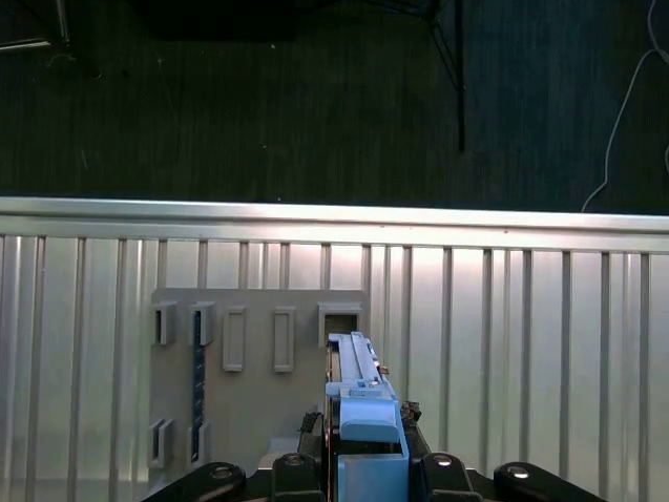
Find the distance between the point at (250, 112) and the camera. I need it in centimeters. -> 122.7 centimeters.
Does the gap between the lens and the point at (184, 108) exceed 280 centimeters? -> no
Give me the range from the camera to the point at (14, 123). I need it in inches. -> About 47.9 inches from the camera.
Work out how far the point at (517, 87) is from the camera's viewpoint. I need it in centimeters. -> 123.6 centimeters.
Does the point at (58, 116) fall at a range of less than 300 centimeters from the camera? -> yes
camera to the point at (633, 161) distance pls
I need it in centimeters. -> Around 124.4 centimeters.
